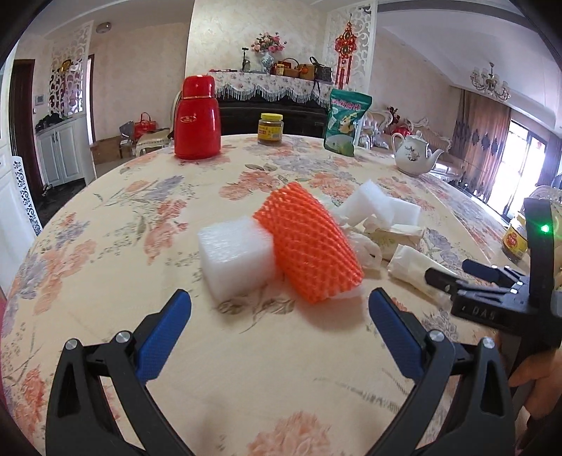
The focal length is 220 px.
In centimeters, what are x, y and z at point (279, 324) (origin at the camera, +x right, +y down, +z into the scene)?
(-0.1, 8.4, 18.0)

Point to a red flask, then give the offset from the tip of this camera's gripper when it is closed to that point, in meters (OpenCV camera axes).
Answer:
(197, 119), offset (-0.212, -0.319, 0.342)

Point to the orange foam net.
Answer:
(307, 246)

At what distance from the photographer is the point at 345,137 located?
677 mm

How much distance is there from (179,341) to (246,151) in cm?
56.2

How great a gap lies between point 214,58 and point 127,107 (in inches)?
78.68

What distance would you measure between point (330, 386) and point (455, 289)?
5.09 inches

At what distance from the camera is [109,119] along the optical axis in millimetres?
2519

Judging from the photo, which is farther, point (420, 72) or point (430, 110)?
point (430, 110)

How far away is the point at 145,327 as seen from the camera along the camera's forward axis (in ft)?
0.235

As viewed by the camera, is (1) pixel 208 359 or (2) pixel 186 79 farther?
(2) pixel 186 79

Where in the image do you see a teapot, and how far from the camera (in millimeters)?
(415, 153), 606 millimeters

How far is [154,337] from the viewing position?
6.9 cm

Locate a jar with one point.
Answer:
(270, 128)

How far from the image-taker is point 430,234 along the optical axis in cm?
34.0

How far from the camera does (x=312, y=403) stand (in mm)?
121

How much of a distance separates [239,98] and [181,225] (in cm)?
220.9

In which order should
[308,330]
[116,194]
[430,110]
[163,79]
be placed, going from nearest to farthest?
[308,330], [116,194], [163,79], [430,110]

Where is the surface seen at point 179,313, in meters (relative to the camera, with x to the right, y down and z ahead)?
(-0.051, 0.042, 0.095)

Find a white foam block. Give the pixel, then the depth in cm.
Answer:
[235,256], 18.0 cm

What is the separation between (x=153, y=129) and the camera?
291.8 cm

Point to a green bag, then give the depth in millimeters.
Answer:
(346, 121), 652 millimeters

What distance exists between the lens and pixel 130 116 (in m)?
2.686
